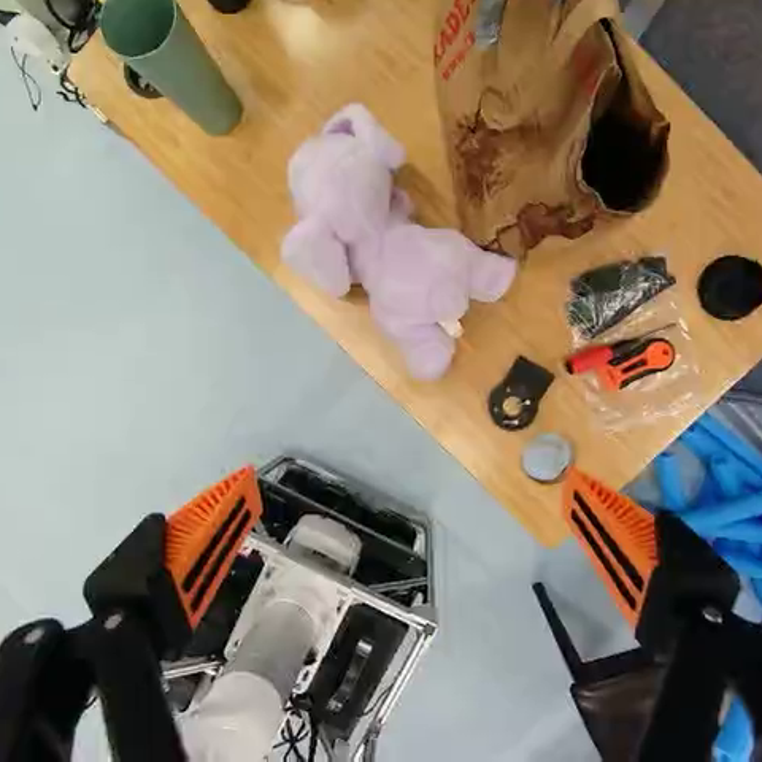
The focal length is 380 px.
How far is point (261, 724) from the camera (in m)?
0.539
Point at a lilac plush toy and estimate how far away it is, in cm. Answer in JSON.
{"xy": [356, 234], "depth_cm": 42.4}
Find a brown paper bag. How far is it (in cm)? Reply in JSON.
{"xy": [553, 126], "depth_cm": 35.3}
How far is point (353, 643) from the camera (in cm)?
82.2
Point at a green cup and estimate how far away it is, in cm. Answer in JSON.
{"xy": [148, 32], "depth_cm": 42.5}
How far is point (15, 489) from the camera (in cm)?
137.7
